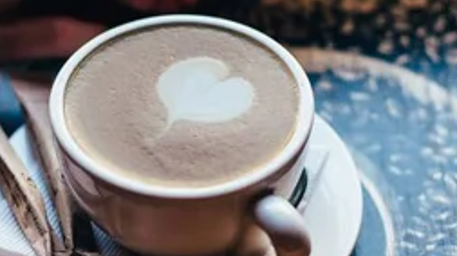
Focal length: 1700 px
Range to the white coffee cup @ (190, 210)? 67.0 centimetres.
